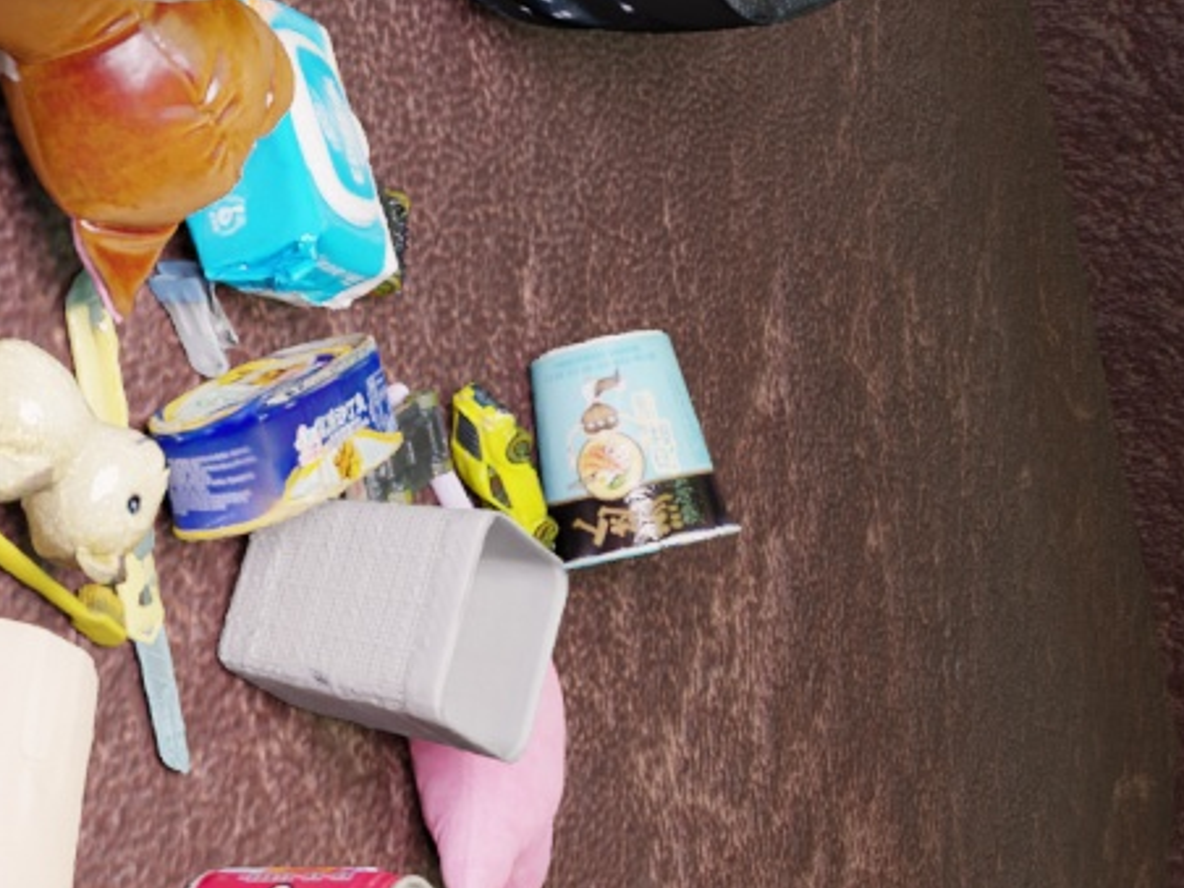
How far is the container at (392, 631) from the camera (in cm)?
101.2
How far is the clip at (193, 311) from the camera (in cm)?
99.6
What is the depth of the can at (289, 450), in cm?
99.5
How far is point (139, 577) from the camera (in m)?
0.932
